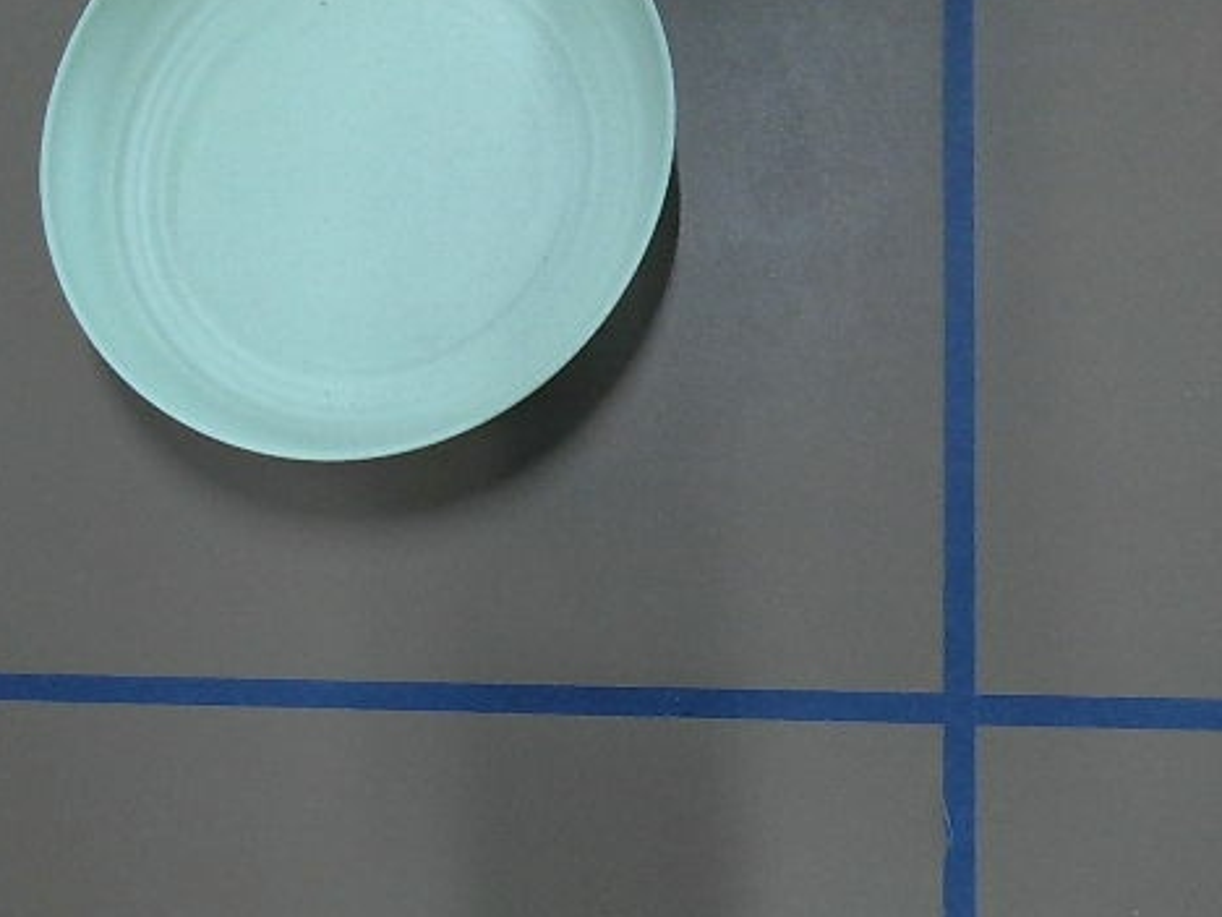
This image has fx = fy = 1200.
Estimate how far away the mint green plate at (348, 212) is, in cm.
43.4
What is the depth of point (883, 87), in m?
0.421
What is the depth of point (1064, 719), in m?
0.394
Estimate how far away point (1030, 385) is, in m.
0.405
